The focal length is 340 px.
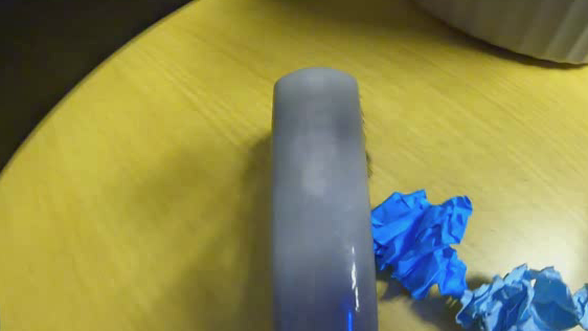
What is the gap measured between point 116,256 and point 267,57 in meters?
0.165

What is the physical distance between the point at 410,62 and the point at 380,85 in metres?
0.030

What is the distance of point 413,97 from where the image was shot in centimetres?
17.4

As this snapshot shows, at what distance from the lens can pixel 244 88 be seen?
200 mm

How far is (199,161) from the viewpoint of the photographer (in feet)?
0.591

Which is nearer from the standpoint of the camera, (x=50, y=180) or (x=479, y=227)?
(x=479, y=227)

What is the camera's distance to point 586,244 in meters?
0.116

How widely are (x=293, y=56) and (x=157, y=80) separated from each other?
100mm

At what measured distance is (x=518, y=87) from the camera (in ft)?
0.546

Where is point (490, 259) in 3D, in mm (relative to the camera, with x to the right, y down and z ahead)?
(87, 44, 125)

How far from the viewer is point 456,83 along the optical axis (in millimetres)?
174

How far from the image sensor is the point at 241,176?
16.9 centimetres

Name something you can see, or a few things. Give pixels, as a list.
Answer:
- broom [320, 250]

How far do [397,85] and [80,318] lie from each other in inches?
9.55

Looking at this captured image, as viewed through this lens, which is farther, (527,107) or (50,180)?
(50,180)

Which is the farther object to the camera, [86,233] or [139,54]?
[139,54]

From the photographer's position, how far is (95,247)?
172mm

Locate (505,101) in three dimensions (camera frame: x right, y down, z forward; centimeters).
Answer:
(11.8, -4.9, 16.3)
